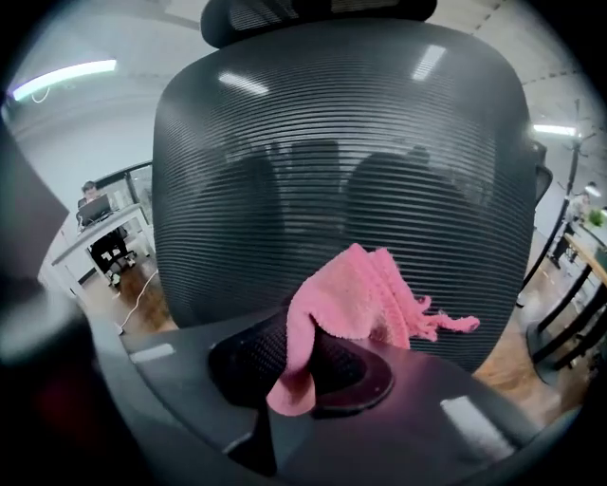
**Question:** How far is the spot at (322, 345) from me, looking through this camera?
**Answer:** about 7.8 cm

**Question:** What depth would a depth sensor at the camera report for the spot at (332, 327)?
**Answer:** about 7.9 cm

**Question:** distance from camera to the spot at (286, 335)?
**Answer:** about 8.0 cm

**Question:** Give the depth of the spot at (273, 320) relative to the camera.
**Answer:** about 7.7 cm

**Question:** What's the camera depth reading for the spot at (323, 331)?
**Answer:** about 8.2 cm

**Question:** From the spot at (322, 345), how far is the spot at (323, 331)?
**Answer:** about 1.0 cm

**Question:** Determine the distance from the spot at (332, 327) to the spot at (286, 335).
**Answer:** about 2.9 cm

